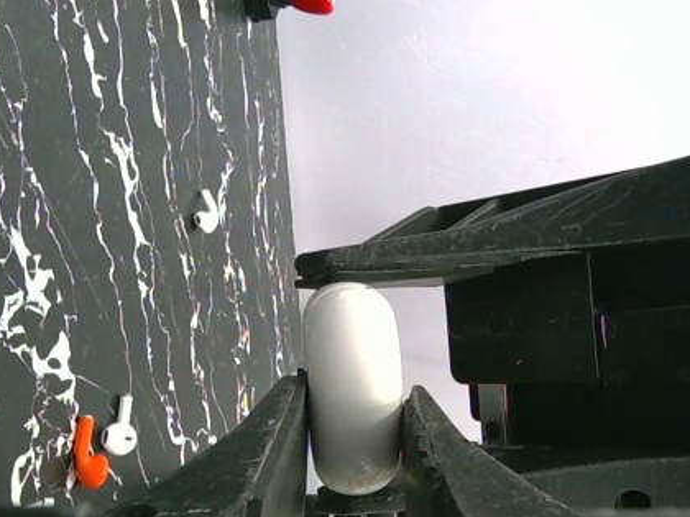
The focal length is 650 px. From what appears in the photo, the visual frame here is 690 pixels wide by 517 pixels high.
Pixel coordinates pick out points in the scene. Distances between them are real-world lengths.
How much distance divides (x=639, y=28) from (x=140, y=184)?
0.58m

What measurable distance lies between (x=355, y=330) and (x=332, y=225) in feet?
2.16

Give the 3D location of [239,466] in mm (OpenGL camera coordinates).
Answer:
(-15, -30, -90)

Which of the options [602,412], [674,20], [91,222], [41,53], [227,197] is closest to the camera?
[602,412]

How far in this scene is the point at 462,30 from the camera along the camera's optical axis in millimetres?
719

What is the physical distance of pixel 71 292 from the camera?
29.1 cm

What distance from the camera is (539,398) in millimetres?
215

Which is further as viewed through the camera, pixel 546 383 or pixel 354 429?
pixel 546 383

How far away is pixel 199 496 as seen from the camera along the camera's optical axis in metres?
0.08

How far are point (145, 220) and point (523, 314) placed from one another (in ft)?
0.79

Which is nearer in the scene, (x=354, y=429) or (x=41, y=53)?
(x=354, y=429)

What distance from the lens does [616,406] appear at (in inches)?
7.36

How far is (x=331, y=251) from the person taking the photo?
0.16 metres

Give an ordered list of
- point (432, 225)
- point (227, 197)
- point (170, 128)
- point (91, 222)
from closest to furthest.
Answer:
point (432, 225) < point (91, 222) < point (170, 128) < point (227, 197)

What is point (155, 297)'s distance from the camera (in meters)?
0.38

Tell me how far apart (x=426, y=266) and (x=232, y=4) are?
0.46 m

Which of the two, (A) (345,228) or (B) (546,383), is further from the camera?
(A) (345,228)

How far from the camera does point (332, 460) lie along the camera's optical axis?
13.0cm

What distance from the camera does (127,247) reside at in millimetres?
347

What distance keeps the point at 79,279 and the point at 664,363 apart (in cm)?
24.5

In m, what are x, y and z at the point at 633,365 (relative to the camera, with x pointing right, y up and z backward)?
(0.085, -0.031, -0.185)

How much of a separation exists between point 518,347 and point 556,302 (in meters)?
0.02

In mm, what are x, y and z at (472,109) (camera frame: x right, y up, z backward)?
(144, 167, -739)
